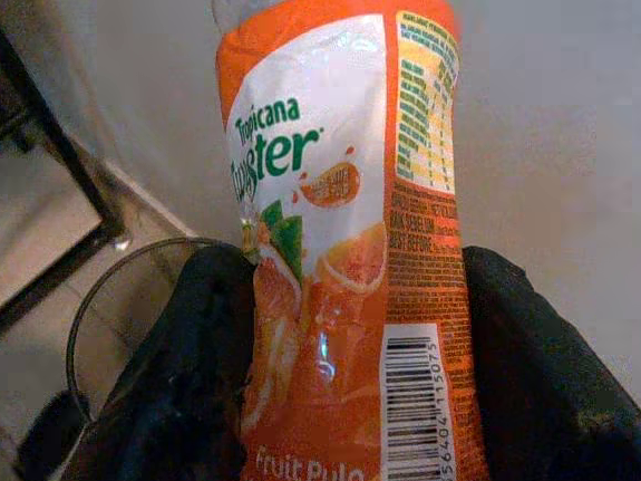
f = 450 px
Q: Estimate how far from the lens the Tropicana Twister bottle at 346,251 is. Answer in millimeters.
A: 71mm
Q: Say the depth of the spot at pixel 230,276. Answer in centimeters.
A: 7.7cm
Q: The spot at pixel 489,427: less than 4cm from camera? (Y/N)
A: N
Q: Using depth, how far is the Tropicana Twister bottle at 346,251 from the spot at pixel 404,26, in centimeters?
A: 4.0cm
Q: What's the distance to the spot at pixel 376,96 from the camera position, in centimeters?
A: 7.4cm
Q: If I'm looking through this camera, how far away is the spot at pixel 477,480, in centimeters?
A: 7.2cm
